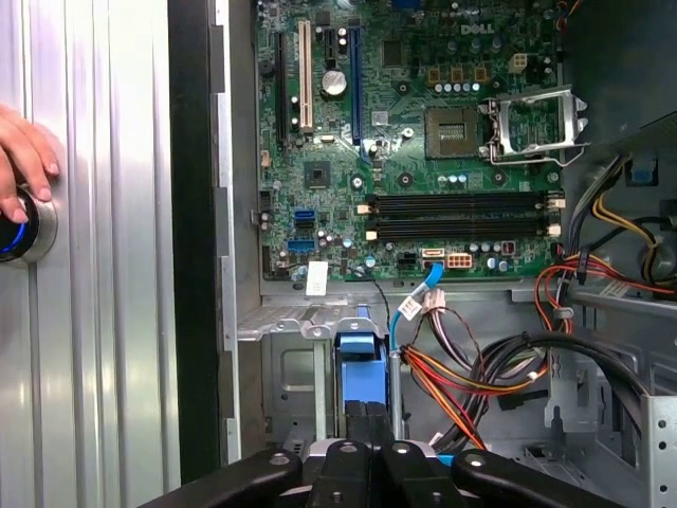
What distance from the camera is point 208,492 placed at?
0.092m

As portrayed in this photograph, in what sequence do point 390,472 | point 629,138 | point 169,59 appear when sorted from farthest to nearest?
point 629,138 → point 169,59 → point 390,472

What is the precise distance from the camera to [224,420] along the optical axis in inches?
7.68

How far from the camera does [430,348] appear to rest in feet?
1.129

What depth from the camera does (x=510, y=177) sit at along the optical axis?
1.104 ft

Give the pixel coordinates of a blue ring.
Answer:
[18, 228]

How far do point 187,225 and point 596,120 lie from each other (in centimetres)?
28.8

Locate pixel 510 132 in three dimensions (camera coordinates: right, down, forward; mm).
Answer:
(139, -102, 336)

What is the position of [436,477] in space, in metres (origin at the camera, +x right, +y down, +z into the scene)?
(0.023, 0.052, 0.098)

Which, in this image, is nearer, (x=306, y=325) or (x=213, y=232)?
(x=213, y=232)

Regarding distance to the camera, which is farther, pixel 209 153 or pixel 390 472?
pixel 209 153

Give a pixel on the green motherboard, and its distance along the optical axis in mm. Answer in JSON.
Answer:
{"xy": [424, 128], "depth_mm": 338}

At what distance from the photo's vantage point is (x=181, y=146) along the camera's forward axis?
0.189 meters

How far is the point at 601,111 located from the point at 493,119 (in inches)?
2.93

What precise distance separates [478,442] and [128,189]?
347mm

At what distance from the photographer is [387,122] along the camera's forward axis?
34.0 centimetres

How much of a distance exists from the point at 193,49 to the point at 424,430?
32.3 cm

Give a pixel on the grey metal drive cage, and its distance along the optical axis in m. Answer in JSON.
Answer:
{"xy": [288, 370], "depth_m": 0.360}

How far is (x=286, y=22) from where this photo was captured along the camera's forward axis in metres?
0.342

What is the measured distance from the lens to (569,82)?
327 mm
